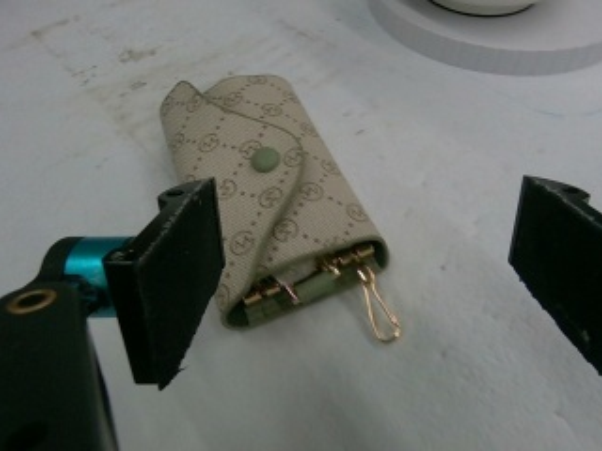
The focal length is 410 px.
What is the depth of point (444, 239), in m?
0.162
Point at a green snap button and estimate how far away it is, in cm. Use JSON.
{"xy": [266, 155], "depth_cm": 14.2}
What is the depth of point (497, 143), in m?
0.193
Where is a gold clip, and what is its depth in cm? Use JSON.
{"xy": [364, 271], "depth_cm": 14.9}
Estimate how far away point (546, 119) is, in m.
0.203
